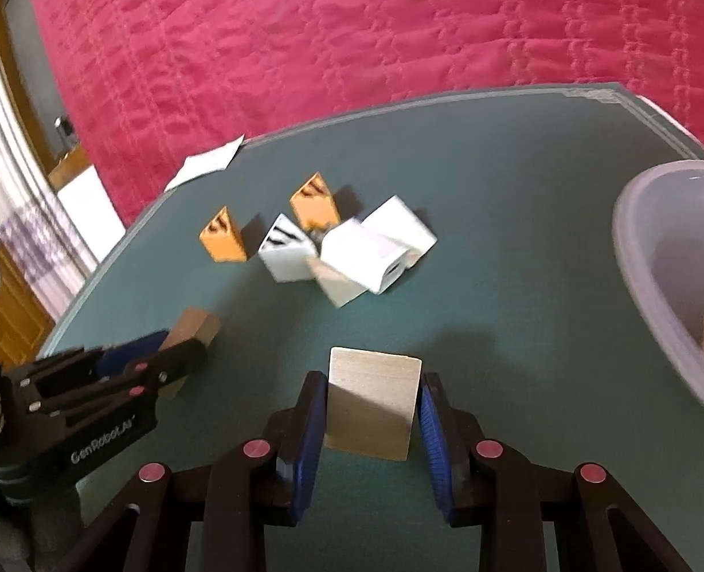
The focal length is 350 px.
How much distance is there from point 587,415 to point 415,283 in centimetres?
12.2

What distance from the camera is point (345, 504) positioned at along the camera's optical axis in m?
0.128

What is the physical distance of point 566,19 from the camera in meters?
0.335

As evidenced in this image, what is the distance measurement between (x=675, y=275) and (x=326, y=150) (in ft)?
1.257

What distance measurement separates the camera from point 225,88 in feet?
1.793

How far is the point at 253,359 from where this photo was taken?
8.02 inches

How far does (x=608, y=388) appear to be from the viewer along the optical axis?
122 mm

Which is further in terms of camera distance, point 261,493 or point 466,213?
point 466,213

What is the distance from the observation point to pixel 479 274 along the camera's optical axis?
19.5 centimetres

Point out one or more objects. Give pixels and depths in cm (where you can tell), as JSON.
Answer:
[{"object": "pale wooden block", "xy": [374, 403], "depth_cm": 11.1}, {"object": "clear plastic bowl", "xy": [656, 269]}]

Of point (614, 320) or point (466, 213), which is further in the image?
point (466, 213)

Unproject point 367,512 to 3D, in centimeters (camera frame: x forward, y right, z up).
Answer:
(12.2, 0.5, -9.2)

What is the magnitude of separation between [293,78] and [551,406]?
0.585 meters

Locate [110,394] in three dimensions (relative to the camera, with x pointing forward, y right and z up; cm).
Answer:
(12.3, -10.6, -4.7)

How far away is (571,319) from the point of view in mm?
154

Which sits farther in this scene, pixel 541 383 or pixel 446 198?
pixel 446 198

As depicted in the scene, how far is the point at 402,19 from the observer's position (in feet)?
1.357

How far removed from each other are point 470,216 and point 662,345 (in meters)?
0.163
